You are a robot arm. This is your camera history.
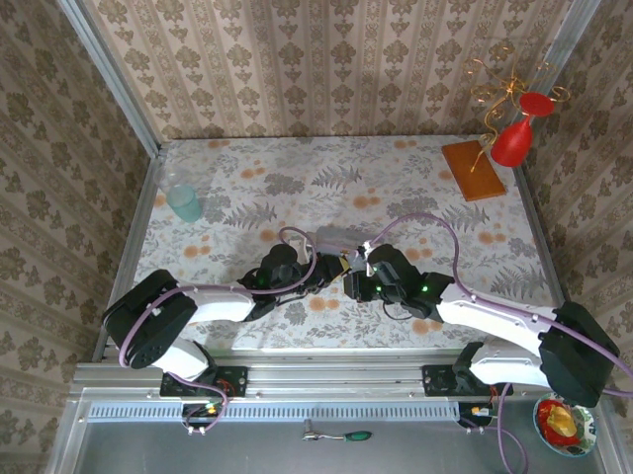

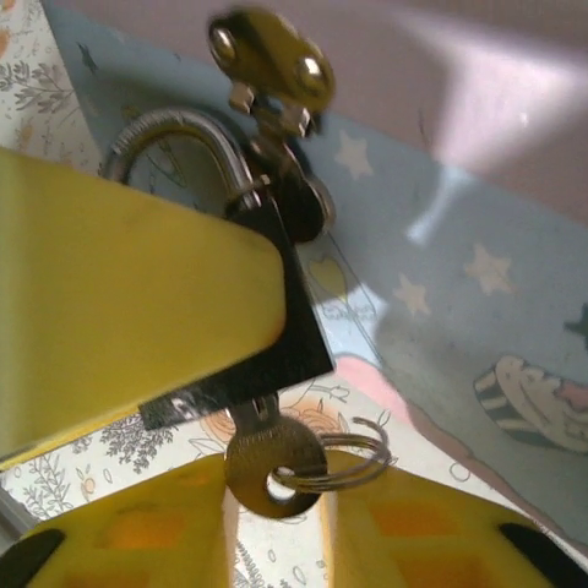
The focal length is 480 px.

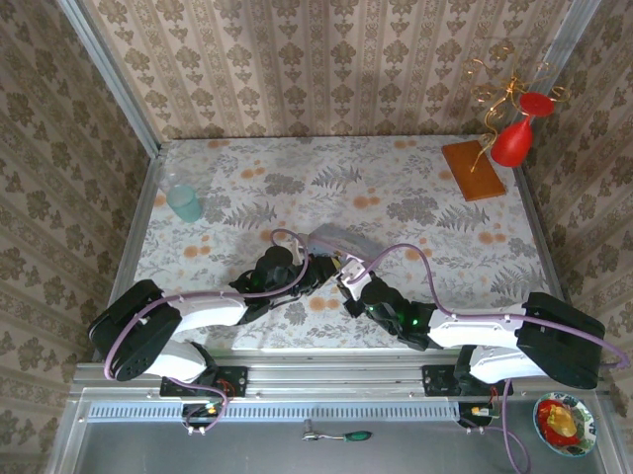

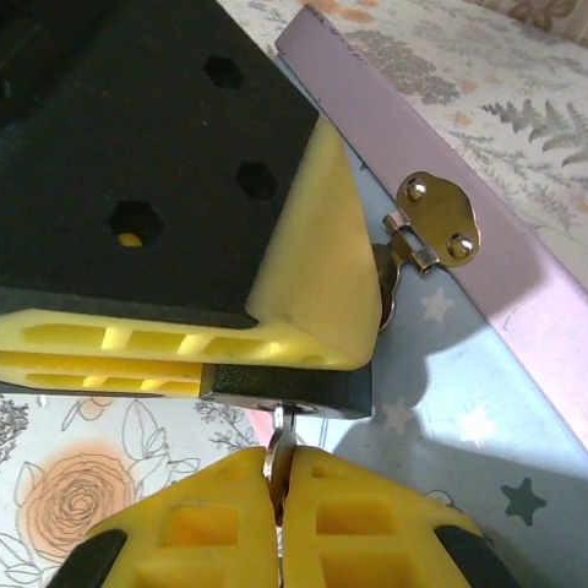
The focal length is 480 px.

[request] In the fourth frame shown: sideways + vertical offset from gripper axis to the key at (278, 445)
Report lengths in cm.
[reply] left: 0.0 centimetres / up: 1.2 centimetres
